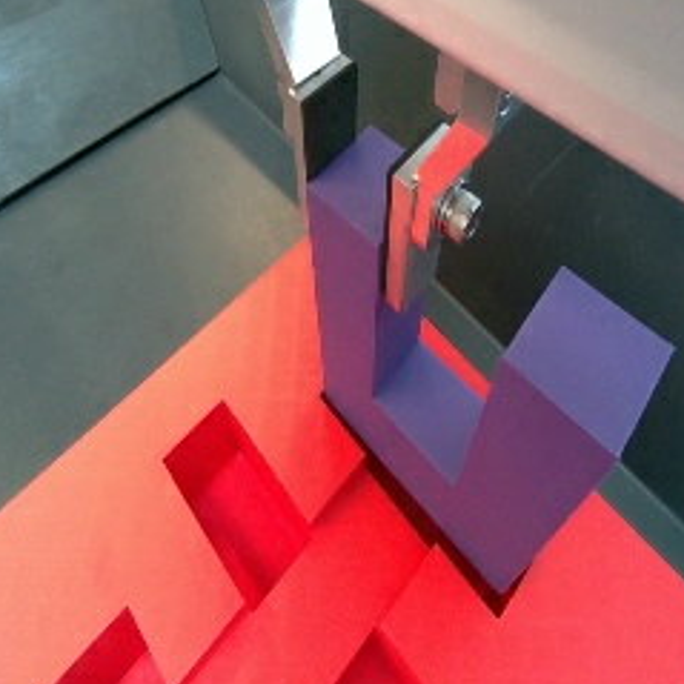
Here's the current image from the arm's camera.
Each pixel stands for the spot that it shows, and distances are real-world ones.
Input: Calculate the distance from pixel (499, 668) to pixel (236, 410). Roughly is fine.
Output: 5 inches
Input: Does pixel (113, 98) appear deeper in the image than pixel (507, 70)? Write 1 for yes and 0 for no.
Output: 1
Input: Work out which of pixel (499, 668) and pixel (396, 679) is closer to the camera.
Output: Pixel (499, 668)
Input: Which one is deeper in the image, pixel (390, 493) or pixel (445, 673)?
Output: Pixel (390, 493)
Input: Taking depth into account, what's the distance between pixel (390, 493) and pixel (507, 70)? Roughly is fine.
Output: 7 inches
Input: Estimate, in the real 3D scene, the distance from pixel (445, 673) to pixel (113, 98). Roughly is fine.
Output: 15 inches
Input: camera to pixel (236, 410) distance pls
Roughly is fine.
Output: 8 inches
